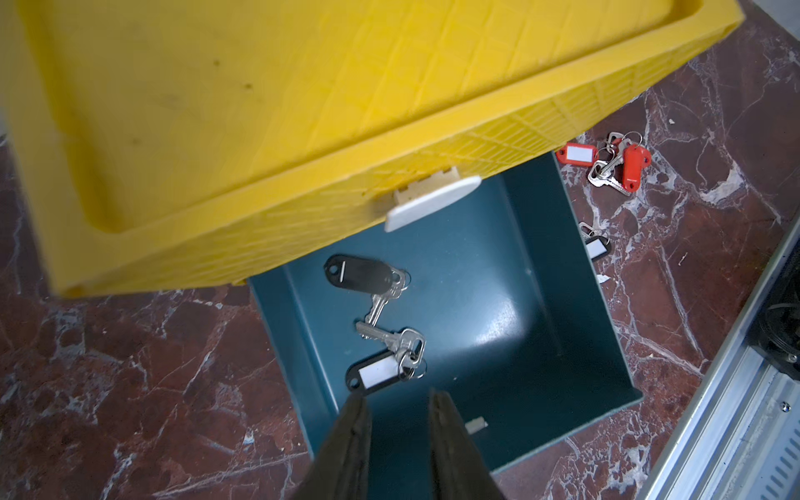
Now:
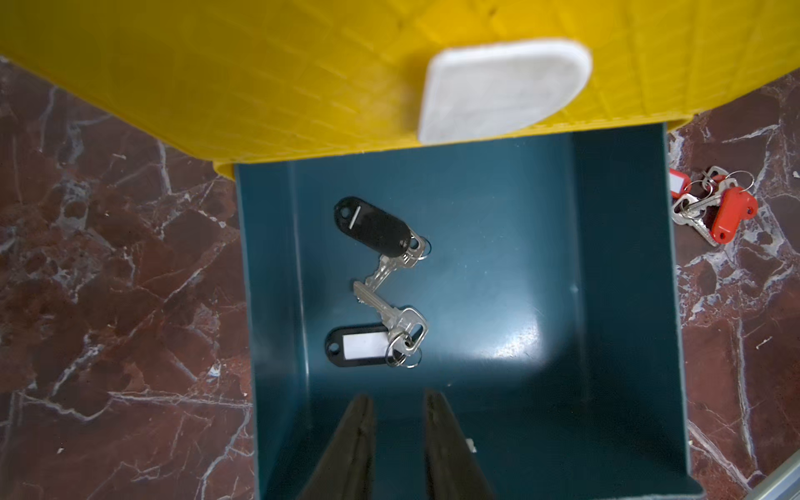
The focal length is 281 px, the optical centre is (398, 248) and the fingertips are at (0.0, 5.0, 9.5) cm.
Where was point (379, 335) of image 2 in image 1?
[388, 359]
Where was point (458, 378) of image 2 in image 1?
[461, 370]
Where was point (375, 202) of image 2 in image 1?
[354, 253]
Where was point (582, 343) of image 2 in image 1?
[545, 309]
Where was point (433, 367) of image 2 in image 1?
[438, 369]
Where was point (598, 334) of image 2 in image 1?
[552, 301]
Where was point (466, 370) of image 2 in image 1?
[464, 362]
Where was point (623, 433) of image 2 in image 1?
[589, 370]
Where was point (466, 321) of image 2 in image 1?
[453, 323]
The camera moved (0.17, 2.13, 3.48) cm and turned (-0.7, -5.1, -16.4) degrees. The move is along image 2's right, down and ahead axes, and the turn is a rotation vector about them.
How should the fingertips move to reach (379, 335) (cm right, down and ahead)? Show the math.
In image 1: (388, 359)
Lens distortion: small, but non-square pixels can throw off triangulation
Depth ≈ 17.1 cm
Right of the camera ≈ -1.1 cm
Down from the camera ≈ 4.9 cm
From the fingertips = (right, down, depth) - fingertips = (-1.1, 4.9, 17.1) - (0.0, 5.0, 9.5) = (-1.1, -0.1, 7.6) cm
Between the fingers? no
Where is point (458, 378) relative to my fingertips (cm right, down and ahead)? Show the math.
In image 1: (461, 370)
Lens distortion: small, but non-square pixels can throw off triangulation
Depth ≈ 17.6 cm
Right of the camera ≈ 3.8 cm
Down from the camera ≈ 7.6 cm
From the fingertips = (right, down, depth) - fingertips = (3.8, 7.6, 17.6) - (0.0, 5.0, 9.5) = (3.8, 2.6, 8.1) cm
Between the fingers? no
